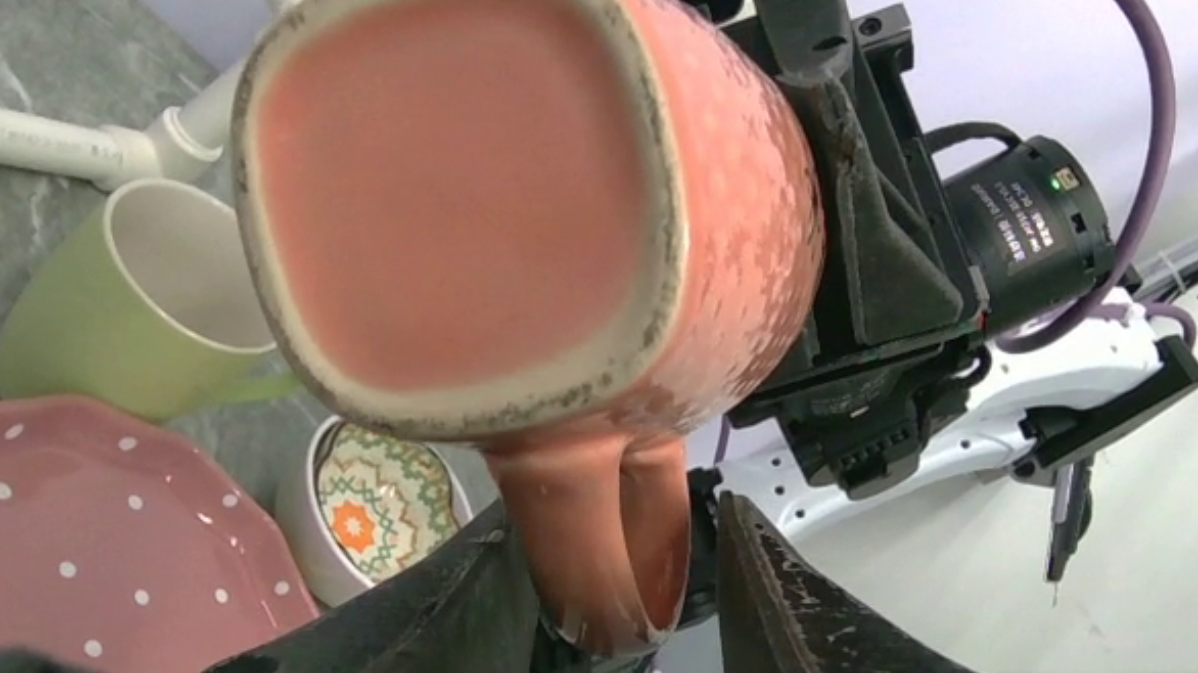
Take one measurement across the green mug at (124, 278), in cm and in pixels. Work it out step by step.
Physical span ≈ 8.8 cm
Opposite edges: (108, 199), (153, 420)
Span in pixels = √((153 - 108)² + (420 - 199)²) = 226 px
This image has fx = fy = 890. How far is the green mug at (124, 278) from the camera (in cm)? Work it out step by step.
Depth = focal length × physical span / span in pixels = 890 × 8.8 / 226 = 34.7 cm
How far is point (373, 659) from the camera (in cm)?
7.8
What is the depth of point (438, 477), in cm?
49.5
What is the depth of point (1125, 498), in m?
1.248
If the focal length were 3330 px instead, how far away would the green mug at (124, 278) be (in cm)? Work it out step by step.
Depth = focal length × physical span / span in pixels = 3330 × 8.8 / 226 = 129.7 cm
